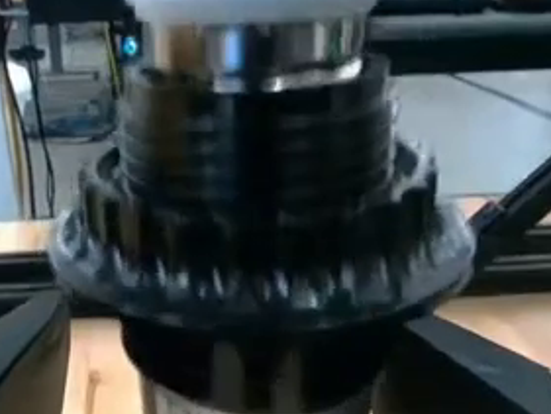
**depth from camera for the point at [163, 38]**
7.0 centimetres

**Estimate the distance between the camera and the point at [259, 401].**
7.9 centimetres

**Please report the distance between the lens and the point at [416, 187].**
7.8 centimetres

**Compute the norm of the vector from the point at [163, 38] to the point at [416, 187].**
3.4 centimetres

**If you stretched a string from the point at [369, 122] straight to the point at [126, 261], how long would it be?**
3.2 centimetres

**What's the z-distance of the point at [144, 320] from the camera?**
7.1 centimetres

